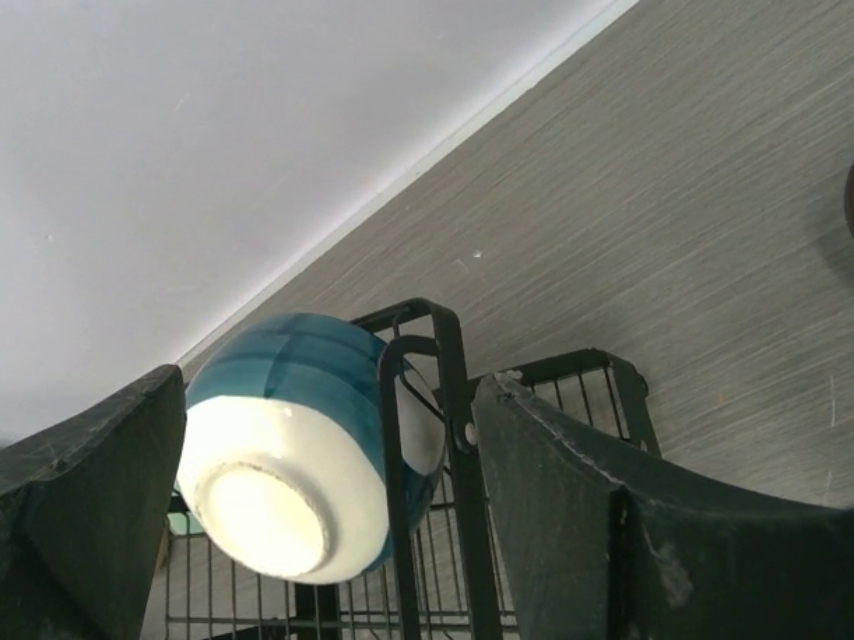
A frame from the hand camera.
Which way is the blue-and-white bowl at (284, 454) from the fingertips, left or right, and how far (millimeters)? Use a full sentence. To be in line with the blue-and-white bowl at (284, 454), the fingertips should slide 16 millimeters to the left.
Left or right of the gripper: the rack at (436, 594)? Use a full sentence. The rack at (436, 594) lies to the gripper's right.
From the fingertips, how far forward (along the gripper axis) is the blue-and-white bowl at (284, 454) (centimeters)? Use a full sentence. The along-axis distance from the fingertips to the blue-and-white bowl at (284, 454) works out to 1.5 centimeters.
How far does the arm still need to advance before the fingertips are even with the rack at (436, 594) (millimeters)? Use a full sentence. Only counting the approach direction, the rack at (436, 594) is forward of the fingertip plane by 47 millimeters.
